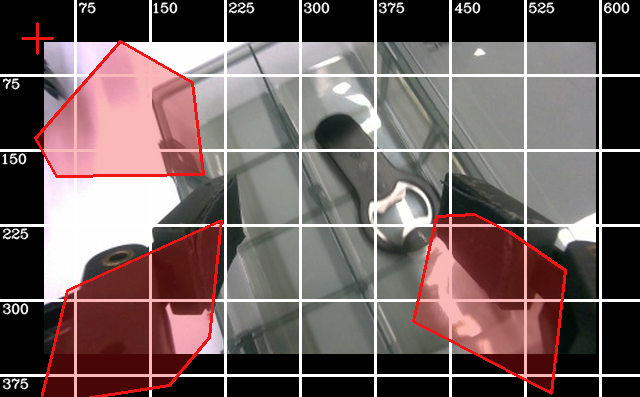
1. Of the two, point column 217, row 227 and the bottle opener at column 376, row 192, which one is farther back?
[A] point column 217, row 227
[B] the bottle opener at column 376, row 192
B
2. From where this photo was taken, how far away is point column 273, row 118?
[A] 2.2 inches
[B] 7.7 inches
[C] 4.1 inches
B
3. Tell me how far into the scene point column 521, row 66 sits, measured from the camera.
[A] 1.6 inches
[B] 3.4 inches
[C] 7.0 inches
C
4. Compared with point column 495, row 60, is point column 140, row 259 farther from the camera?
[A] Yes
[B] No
B
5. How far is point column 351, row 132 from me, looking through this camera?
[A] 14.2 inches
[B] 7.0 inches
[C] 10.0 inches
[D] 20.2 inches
B
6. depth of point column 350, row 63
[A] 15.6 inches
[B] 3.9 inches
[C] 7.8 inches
C
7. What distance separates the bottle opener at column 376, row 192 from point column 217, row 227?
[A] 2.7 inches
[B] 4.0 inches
B
